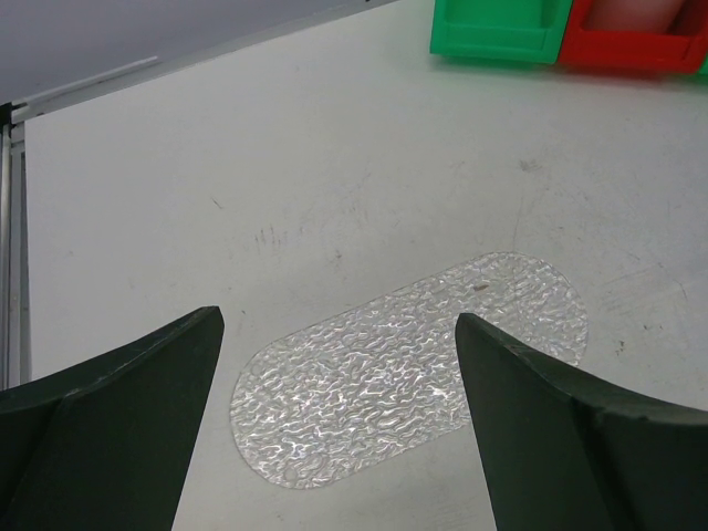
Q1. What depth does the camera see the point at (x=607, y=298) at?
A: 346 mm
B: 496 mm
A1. A

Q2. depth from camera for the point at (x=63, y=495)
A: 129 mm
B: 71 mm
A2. B

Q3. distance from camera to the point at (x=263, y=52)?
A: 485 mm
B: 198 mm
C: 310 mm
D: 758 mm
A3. A

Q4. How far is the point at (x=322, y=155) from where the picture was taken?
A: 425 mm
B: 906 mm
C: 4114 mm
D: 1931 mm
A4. A

